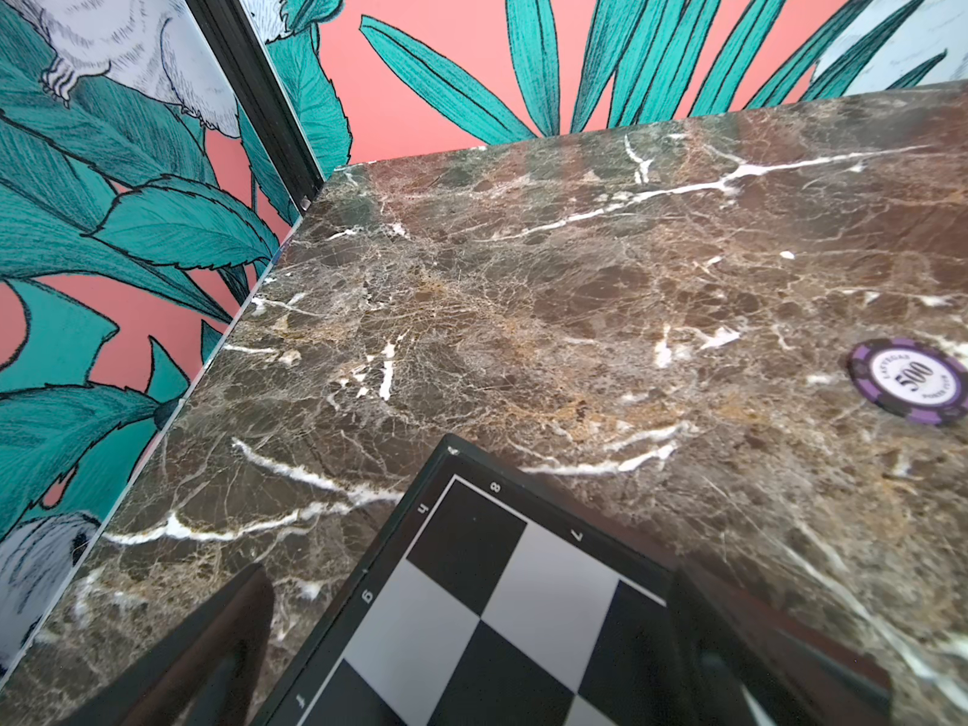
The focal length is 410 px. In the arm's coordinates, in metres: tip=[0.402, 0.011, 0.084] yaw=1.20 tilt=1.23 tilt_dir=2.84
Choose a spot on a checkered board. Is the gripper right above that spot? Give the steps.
Checkered board: pixel (480, 604)
Where the gripper would land: (492, 625)
Error right in the picture ≈ -0.003 m
Error up in the picture ≈ 0.006 m
Picture right, in the arm's axes = (cos(yaw), sin(yaw)) = (cos(1.20), sin(1.20)) = (0.362, 0.932)
Picture up, in the arm's axes = (-sin(yaw), cos(yaw)) = (-0.932, 0.362)
Move = error right × picture right + error up × picture up = -0.003 × (0.362, 0.932) + 0.006 × (-0.932, 0.362) = (-0.007, -0.001) m
New position = tip + move = (0.402, 0.011) + (-0.007, -0.001) = (0.395, 0.010) m
Distance to move = √((-0.007)² + (-0.001)²) = 0.007 m
Lined up (within 0.02 m)? 0.007 < 0.02, so yes
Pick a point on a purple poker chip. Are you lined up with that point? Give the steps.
Purple poker chip: pixel (913, 382)
Where the gripper would land: (492, 625)
Error right in the picture ≈ 0.178 m
Error up in the picture ≈ 0.079 m
Picture right, in the arm's axes = (cos(yaw), sin(yaw)) = (cos(1.20), sin(1.20)) = (0.362, 0.932)
Picture up, in the arm's axes = (-sin(yaw), cos(yaw)) = (-0.932, 0.362)
Move = error right × picture right + error up × picture up = 0.178 × (0.362, 0.932) + 0.079 × (-0.932, 0.362) = (-0.009, 0.194) m
New position = tip + move = (0.402, 0.011) + (-0.009, 0.194) = (0.393, 0.205) m
Distance to move = √((-0.009)² + 0.194²) = 0.194 m
Lined up (within 0.02 m)? 0.194 ≥ 0.02, so no
